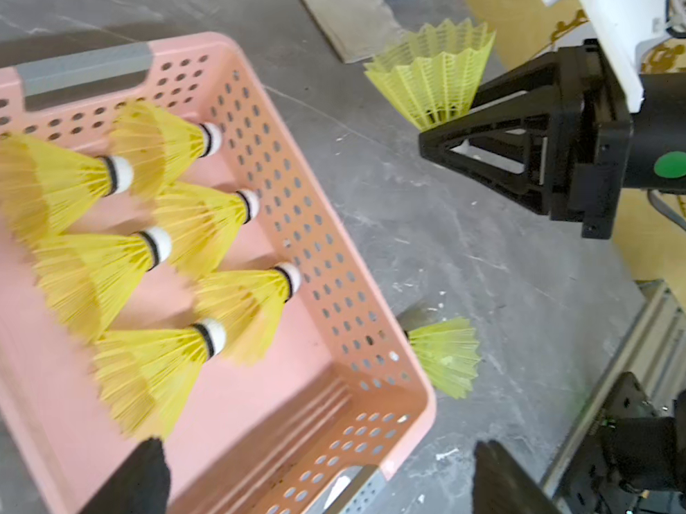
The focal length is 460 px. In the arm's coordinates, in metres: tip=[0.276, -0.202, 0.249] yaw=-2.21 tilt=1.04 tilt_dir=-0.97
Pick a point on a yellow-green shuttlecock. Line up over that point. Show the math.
Yellow-green shuttlecock: at (426, 73)
Going straight down, the gripper lands at: (117, 465)
Offset right in the image ≈ 0.092 m
Offset up in the image ≈ 0.172 m
Image right, in the arm's axes = (cos(yaw), sin(yaw)) = (cos(-2.21), sin(-2.21)) = (-0.597, -0.803)
Image up, in the arm's axes = (-sin(yaw), cos(yaw)) = (0.803, -0.597)
Move = offset right * image right + offset up * image up = 0.092 * (-0.597, -0.803) + 0.172 * (0.803, -0.597) = (0.083, -0.177) m
Target = tip + move = (0.276, -0.202) + (0.083, -0.177) = (0.359, -0.379) m
Distance to move = sqrt(0.083^2 + (-0.177)^2) = 0.195 m
Lined up to begin with (within 0.02 m)? 0.195 >= 0.02, so no
